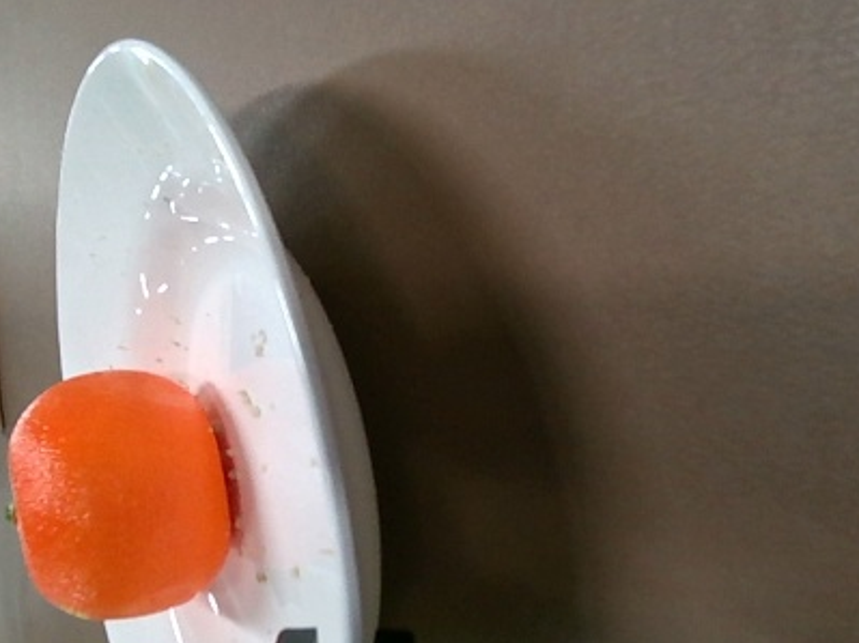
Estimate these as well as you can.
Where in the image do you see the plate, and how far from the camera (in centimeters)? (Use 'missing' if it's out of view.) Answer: (136, 183), 23.1 centimetres
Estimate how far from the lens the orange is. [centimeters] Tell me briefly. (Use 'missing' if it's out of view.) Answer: The orange appears at a camera distance of 21.0 centimetres.
